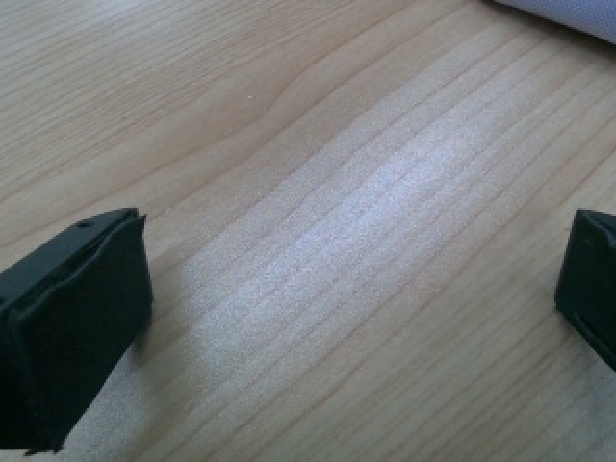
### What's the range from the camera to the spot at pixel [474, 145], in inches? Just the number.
4.4

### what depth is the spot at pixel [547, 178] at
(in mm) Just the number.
107

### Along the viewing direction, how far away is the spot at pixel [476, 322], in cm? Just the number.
9.4

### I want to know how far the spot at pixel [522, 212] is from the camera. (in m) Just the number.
0.104

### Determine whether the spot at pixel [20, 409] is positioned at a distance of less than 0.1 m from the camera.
Yes.

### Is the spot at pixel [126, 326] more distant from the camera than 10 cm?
No.

